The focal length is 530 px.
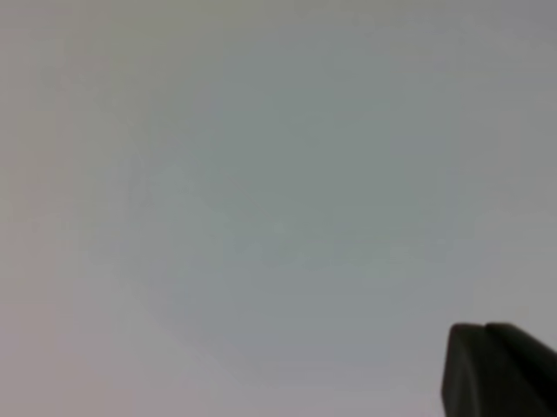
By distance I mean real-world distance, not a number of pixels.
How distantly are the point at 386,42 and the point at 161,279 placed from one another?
0.279m

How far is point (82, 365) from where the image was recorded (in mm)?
477

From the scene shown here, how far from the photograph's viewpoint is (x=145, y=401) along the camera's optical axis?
482 millimetres

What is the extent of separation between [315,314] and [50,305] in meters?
0.243

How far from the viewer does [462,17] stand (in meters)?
0.431

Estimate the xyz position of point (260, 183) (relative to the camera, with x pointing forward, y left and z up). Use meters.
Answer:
(0.456, 0.007, 0.035)

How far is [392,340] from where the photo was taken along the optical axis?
46.3 cm

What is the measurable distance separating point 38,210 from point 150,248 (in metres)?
0.107

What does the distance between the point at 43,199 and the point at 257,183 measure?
0.629 feet

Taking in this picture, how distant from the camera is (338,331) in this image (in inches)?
18.31

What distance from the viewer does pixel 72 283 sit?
485mm

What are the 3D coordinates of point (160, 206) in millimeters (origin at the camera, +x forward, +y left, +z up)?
(465, 95, 16)

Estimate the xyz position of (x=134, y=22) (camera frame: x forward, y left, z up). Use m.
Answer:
(0.448, 0.113, 0.170)

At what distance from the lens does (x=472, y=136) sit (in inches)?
17.36

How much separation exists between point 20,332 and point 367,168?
13.79 inches

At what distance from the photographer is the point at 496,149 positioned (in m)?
0.441

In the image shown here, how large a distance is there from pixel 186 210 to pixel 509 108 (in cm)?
28.3

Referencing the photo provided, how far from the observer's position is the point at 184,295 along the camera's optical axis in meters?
0.472
